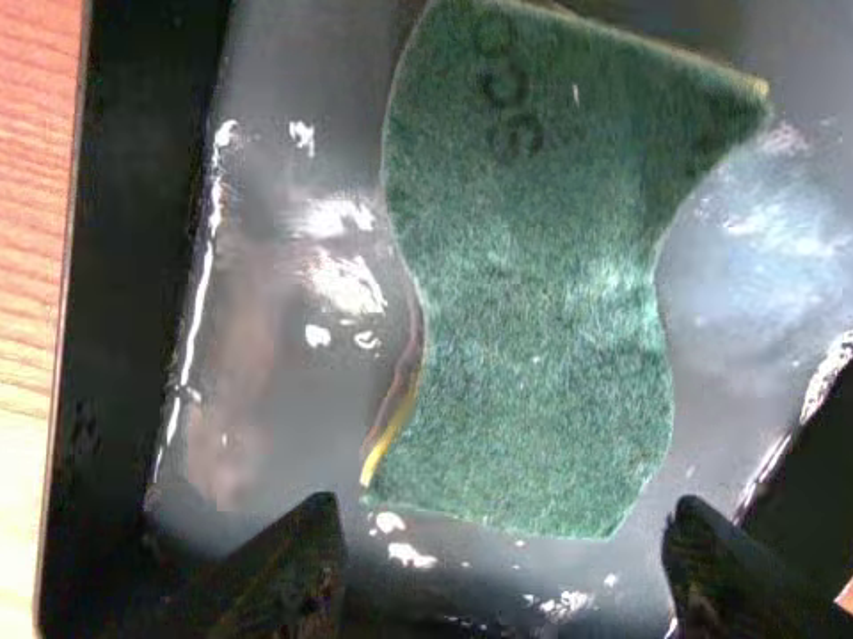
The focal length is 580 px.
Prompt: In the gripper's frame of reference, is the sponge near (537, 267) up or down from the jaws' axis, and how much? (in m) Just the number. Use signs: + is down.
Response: -0.028

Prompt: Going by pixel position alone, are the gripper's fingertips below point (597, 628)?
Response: no

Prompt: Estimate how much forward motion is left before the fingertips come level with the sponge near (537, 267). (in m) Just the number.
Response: 0.046

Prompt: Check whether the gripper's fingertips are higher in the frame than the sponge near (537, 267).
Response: no

